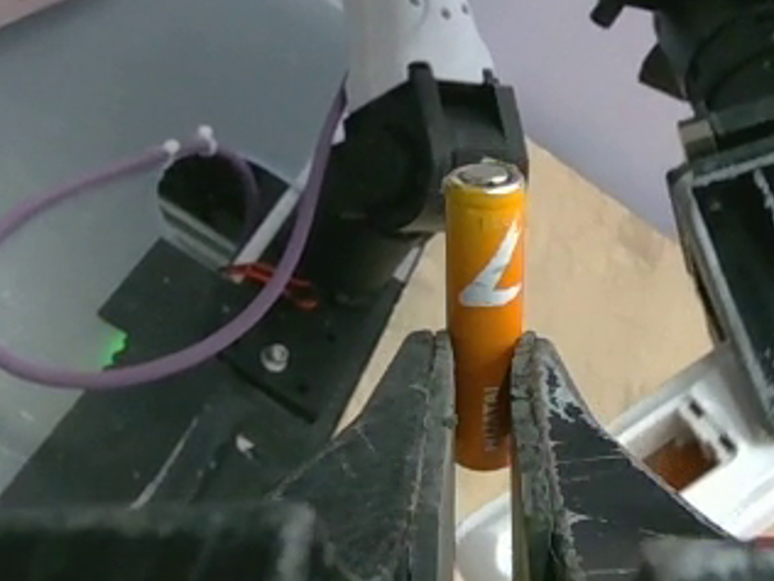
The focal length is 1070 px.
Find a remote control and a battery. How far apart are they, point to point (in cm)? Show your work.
Remote control: pixel (718, 474), depth ≈ 27.0 cm
Battery: pixel (486, 246), depth ≈ 13.4 cm
Gap across the image ≈ 8.8 cm
Depth gap = 27.0 - 13.4 = 13.6 cm
Distance = √(gap across the image² + depth gap²) = √(8.8² + 13.6²) = 16.2 cm
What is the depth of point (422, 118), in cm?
49.4
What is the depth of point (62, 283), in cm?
49.6
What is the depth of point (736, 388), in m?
0.284
